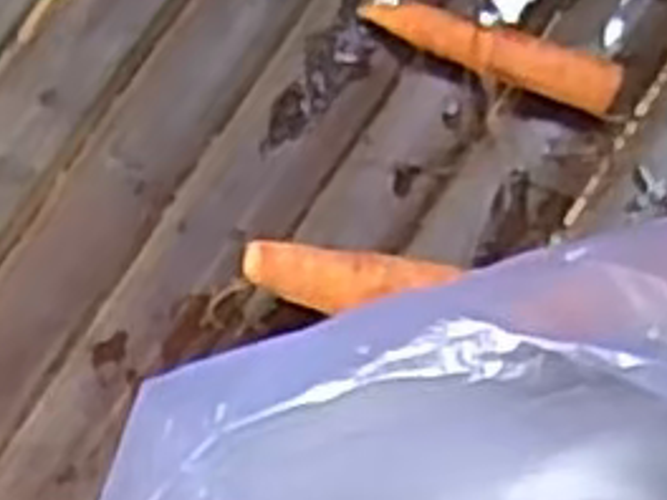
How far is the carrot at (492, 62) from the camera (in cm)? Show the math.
Edges: (365, 3), (620, 96)
Real size ≈ 6.9 cm
Size in pixels = sqrt((620 - 365)^2 + (96 - 3)^2) = 271 px
Focal length ≈ 1620 px
Distance = focal length * real size / size in pixels = 1620 * 6.9 / 271 = 41.2 cm
